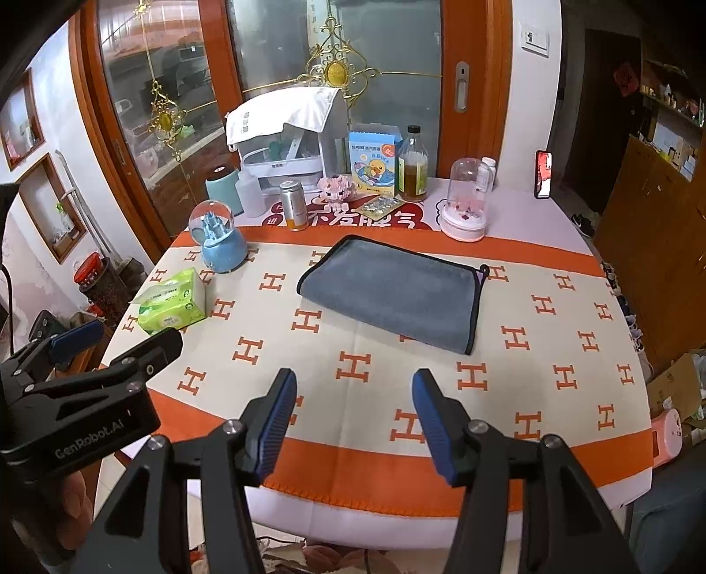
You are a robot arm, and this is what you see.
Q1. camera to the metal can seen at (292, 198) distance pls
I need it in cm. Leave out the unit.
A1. 54.5

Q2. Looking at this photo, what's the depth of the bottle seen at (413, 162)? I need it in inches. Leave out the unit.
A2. 22.5

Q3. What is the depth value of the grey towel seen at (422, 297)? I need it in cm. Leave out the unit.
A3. 44.3

